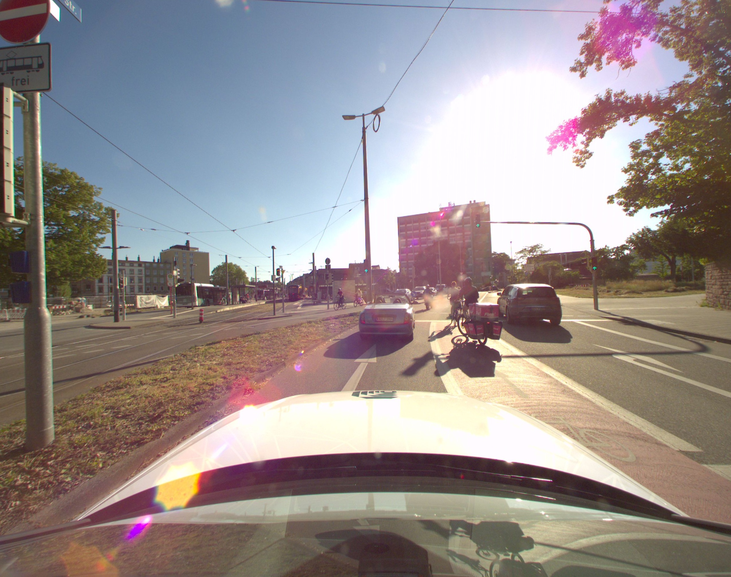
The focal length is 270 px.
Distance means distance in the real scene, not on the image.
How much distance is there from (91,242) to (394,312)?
53.5 meters

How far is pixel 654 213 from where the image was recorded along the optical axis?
13.5 meters

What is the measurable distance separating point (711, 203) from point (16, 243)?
6445 centimetres

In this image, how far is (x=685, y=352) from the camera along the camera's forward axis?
622cm

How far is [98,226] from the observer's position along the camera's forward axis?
43.8 m

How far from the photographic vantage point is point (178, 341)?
9601mm

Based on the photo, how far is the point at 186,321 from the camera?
17.5 metres

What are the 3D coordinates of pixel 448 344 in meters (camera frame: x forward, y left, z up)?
(7.36, -2.09, -1.54)

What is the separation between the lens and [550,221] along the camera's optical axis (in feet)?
54.3

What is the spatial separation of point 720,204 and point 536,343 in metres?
12.2

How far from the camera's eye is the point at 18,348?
9.43 metres

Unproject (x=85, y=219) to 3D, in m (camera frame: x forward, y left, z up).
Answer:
(42.17, 44.04, 10.18)

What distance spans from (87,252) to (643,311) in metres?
62.8

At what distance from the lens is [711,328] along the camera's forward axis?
8.46 meters

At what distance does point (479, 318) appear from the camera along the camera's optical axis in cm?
704

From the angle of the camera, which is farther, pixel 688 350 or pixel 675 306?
pixel 675 306

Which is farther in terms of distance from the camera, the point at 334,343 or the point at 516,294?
the point at 516,294

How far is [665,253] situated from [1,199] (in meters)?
21.5

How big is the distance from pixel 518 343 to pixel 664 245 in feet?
44.4

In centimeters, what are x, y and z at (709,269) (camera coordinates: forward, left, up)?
(1486, -1843, 92)

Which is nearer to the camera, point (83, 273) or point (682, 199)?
point (682, 199)

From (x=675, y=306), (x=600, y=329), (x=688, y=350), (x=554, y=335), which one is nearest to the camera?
(x=688, y=350)

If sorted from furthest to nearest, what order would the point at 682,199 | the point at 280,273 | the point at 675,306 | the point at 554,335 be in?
the point at 280,273 → the point at 675,306 → the point at 682,199 → the point at 554,335
